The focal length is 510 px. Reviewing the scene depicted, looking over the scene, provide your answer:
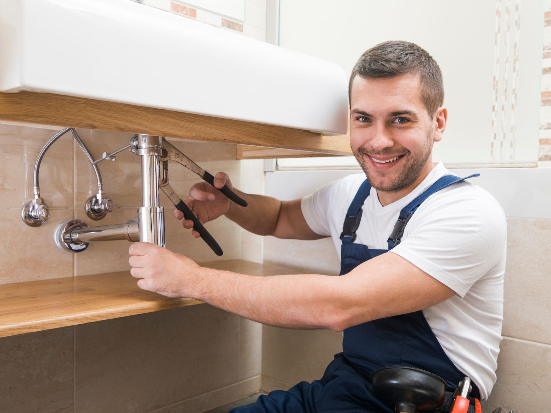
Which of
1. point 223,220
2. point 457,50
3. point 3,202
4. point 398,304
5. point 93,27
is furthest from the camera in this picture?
point 223,220

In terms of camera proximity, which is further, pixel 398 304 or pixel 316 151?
pixel 316 151

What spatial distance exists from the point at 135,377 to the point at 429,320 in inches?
31.9

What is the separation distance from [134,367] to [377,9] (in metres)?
1.22

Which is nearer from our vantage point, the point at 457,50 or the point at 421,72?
the point at 421,72

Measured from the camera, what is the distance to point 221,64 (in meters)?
0.85

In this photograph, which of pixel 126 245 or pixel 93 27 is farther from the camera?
pixel 126 245

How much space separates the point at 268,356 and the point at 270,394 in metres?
0.54

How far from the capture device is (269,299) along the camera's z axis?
96cm

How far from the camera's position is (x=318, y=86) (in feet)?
3.42

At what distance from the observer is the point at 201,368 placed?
5.06 feet

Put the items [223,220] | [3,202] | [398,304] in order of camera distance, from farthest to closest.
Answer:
[223,220]
[3,202]
[398,304]

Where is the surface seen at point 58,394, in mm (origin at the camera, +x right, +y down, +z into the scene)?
(-524, 455, 1207)

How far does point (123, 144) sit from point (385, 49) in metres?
0.69

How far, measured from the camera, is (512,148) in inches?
47.5

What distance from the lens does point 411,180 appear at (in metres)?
1.09

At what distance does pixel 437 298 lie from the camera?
36.8 inches

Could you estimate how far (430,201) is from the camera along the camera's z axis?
1.03m

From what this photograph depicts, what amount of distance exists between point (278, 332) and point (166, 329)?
41 cm

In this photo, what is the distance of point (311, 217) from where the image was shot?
140 cm

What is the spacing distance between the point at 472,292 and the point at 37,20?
0.89 meters

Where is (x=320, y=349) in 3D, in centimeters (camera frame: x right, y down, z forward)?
(14, 44, 155)

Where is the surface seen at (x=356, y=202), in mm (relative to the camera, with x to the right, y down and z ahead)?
(194, -9, 1210)
